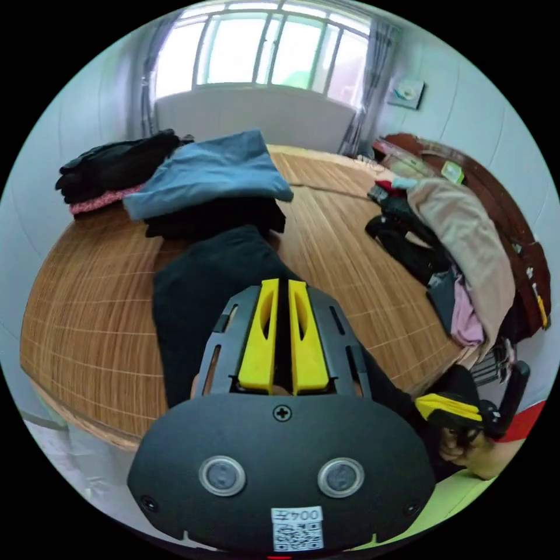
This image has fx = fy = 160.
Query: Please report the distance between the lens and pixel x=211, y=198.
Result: ~26.7 centimeters
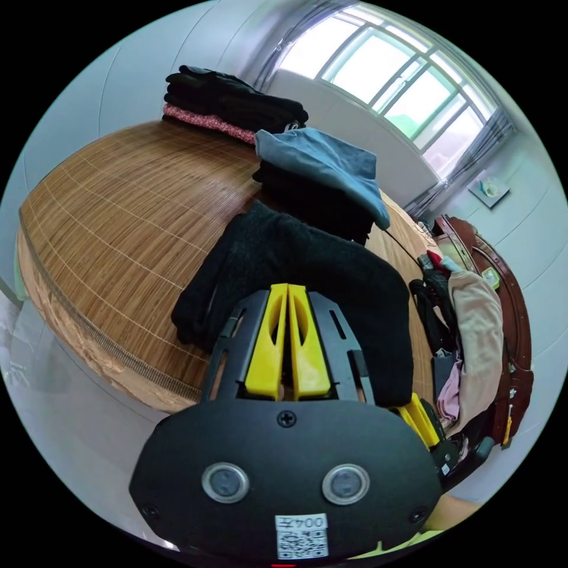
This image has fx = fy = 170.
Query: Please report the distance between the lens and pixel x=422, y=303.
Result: ~50.0 centimeters
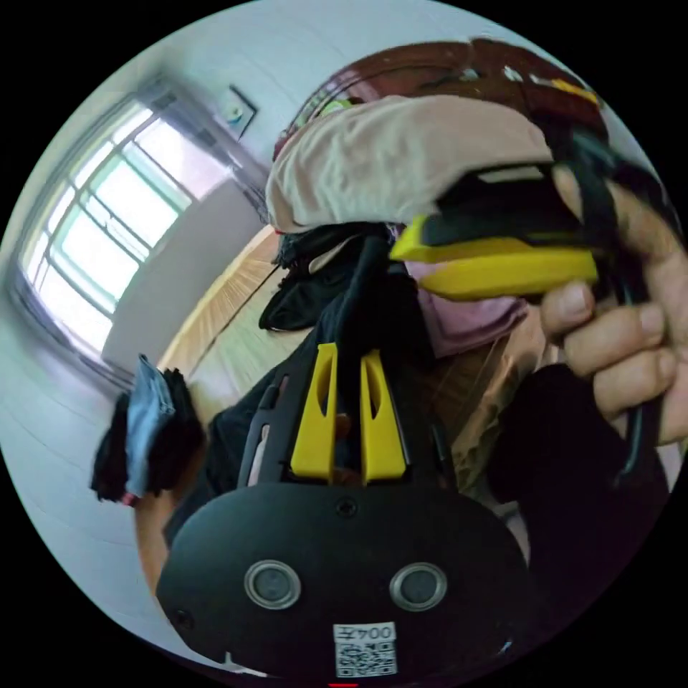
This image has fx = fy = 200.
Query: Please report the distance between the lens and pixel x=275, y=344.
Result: ~46.8 centimeters
